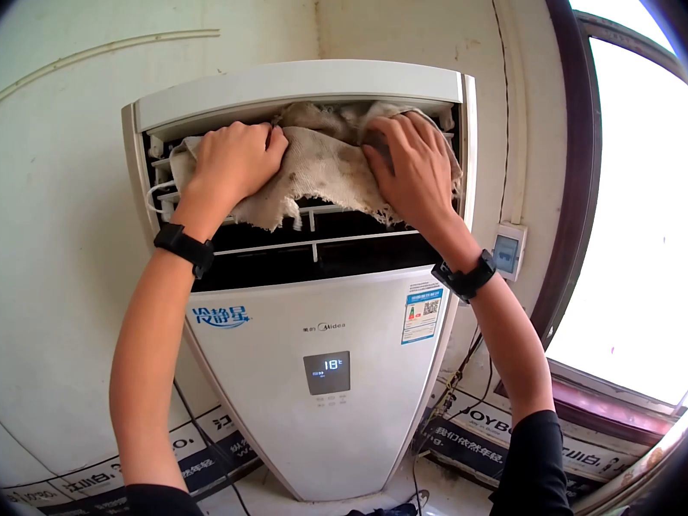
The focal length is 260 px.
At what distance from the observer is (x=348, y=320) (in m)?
0.392

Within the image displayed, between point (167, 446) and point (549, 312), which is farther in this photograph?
point (549, 312)

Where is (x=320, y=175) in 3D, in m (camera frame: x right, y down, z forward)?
(-0.024, -0.086, 0.266)

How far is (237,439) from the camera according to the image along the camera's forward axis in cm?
85.9

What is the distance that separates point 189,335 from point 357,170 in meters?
0.360

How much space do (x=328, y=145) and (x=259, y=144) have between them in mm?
77

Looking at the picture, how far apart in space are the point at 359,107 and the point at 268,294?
0.275 m

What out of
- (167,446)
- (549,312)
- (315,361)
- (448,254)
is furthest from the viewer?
(549,312)

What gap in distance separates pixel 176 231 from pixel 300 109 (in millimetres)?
203

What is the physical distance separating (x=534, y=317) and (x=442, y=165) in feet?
1.903

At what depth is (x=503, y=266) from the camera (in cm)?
56.1

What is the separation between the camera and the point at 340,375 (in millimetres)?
444

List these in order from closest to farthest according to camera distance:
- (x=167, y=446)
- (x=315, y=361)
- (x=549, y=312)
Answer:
1. (x=167, y=446)
2. (x=315, y=361)
3. (x=549, y=312)

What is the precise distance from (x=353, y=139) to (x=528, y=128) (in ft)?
1.531

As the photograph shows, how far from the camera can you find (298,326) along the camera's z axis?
1.248 feet

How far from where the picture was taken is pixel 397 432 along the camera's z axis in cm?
59.1

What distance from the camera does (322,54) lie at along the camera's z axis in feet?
2.362

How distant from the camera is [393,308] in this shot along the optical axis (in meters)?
0.397

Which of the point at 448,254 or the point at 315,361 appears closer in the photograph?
the point at 448,254

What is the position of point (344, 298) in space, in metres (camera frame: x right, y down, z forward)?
(0.001, 0.057, 0.373)

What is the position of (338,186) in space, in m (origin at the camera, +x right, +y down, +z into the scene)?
(-0.005, -0.076, 0.274)

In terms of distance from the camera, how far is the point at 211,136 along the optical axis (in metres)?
0.245
